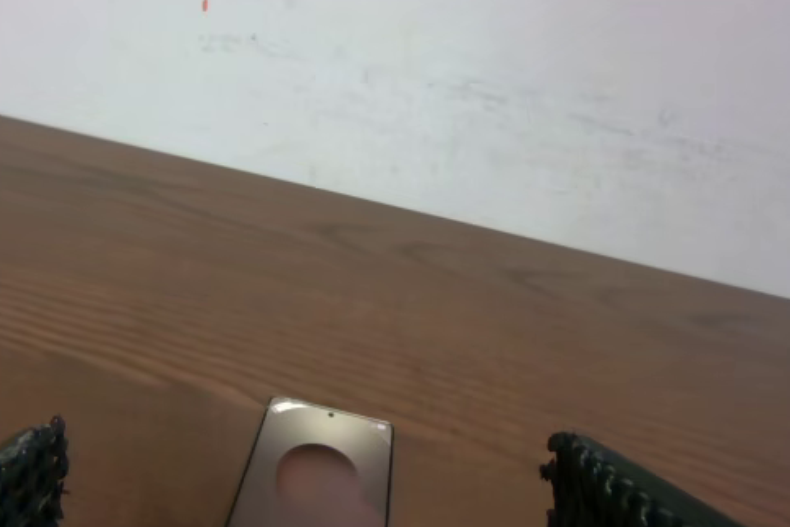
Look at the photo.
Prompt: wrist view, fingers at the phone at pixel (313, 499), up or down?
Response: Move the hand down.

Prompt: distance left right from fingers to the phone at pixel (313, 499)?
Response: Close to 3 mm left.

Prompt: I need the approach-axis distance from the fingertips to the phone at pixel (313, 499).
Response: 125 mm or so.

